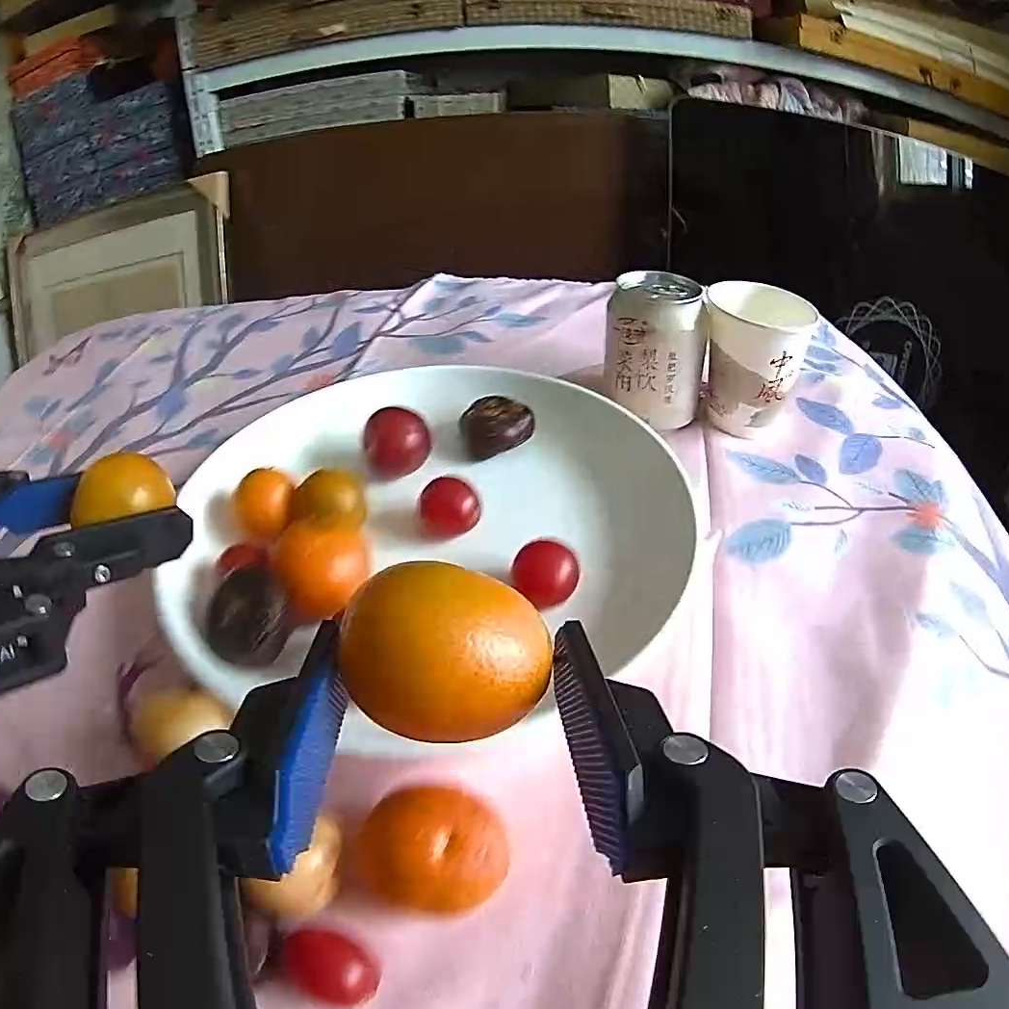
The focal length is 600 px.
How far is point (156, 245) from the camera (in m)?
1.061
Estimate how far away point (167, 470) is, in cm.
36.5
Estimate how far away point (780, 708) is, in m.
0.203
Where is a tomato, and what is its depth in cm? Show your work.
Position in the image: (543, 571)
Endpoints: (520, 549), (571, 594)
Span in pixels = √((571 − 520)² + (594 − 549)²) = 68 px
True span ≈ 2.9 cm
Depth = focal length × true span / span in pixels = 600 × 2.9 / 68 = 25.6 cm
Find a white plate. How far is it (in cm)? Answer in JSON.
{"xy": [596, 484], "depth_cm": 30.9}
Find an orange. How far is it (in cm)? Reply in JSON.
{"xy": [441, 649], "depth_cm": 10.2}
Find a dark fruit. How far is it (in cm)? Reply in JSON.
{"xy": [248, 628], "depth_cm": 21.7}
